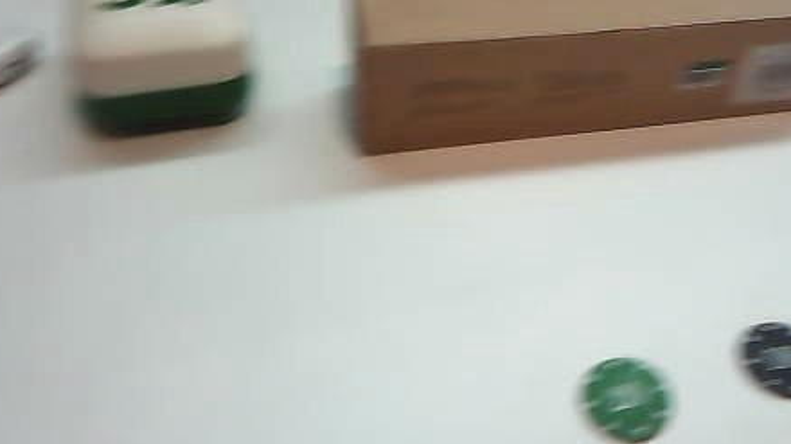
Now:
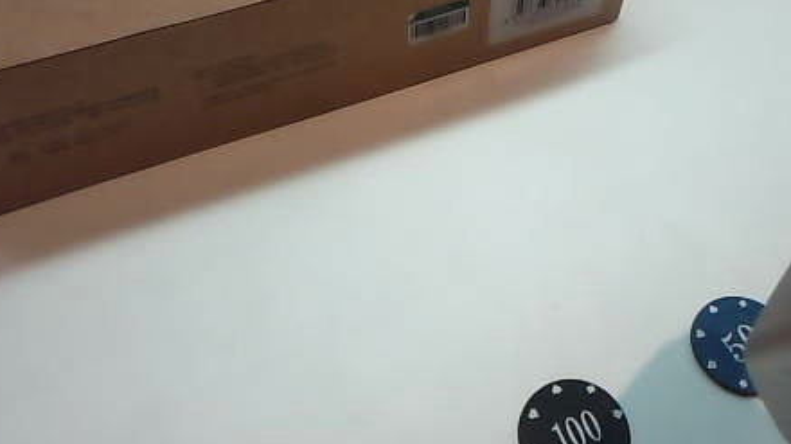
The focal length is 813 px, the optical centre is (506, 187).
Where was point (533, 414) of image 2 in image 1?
[747, 339]
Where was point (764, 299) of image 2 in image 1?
out of view
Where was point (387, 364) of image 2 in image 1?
[642, 286]
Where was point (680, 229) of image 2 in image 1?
out of view
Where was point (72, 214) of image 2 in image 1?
[434, 159]
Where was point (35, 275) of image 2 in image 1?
[409, 188]
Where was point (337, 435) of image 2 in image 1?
[604, 320]
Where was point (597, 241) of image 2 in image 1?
out of view
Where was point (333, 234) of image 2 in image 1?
[608, 202]
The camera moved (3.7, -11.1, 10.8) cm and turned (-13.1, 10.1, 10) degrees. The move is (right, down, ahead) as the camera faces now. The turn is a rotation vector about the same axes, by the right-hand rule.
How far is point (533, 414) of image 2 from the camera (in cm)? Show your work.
In image 1: (747, 339)
Lens distortion: small
With the camera's turn undone = (747, 339) rotated by (13.1, -10.1, -10) degrees = (601, 120)
Shift in y = 120 - 414 = -294 px
Pixels from centre = 120 - 187 = -67 px
Depth = (focal length · move down - pixels from centre · move ahead) / shift = (813 · (-11.1) - (-67) · 10.8) / (-294) = (-9024.3 - (-723.6)) / (-294) = -8300.7 / (-294) = 28.2 cm
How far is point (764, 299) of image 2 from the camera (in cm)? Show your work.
In image 1: out of view, so can't triangulate
Estimated depth ≈ 31.7 cm
